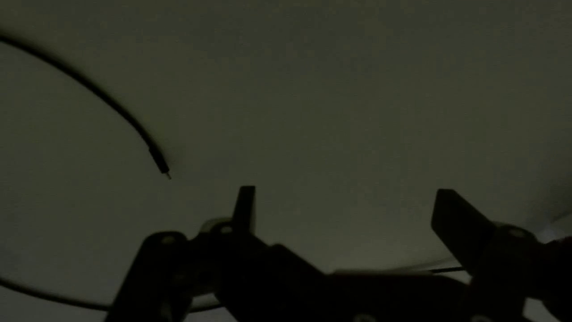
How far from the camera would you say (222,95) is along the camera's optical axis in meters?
0.218

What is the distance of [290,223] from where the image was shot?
268mm

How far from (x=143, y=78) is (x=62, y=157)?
3.45 inches

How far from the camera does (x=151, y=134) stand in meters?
0.228

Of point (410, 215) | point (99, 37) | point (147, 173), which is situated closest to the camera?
point (99, 37)

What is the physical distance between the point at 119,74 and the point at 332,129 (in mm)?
145

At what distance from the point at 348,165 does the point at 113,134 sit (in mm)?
169

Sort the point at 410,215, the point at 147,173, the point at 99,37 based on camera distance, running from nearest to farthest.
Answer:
the point at 99,37 → the point at 147,173 → the point at 410,215

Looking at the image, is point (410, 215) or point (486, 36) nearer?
point (486, 36)

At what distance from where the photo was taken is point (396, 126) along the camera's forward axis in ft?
0.766

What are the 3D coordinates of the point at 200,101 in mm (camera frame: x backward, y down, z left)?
(-219, -41, 58)

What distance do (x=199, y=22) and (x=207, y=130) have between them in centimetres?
7.0

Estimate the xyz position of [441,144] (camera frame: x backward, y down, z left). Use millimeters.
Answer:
(-241, -13, -113)

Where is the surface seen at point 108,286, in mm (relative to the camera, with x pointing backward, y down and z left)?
(-292, 111, 160)

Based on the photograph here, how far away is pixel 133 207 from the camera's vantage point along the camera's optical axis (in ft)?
0.838

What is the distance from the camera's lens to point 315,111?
0.226 m

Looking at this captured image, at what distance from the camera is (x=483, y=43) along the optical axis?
210 millimetres

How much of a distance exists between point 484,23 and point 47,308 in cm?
42.0

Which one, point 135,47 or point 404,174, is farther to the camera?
point 404,174

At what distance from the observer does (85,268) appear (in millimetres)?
282

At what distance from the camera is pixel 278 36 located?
203mm

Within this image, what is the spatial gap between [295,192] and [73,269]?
20.4 centimetres

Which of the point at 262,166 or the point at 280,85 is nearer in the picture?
the point at 280,85
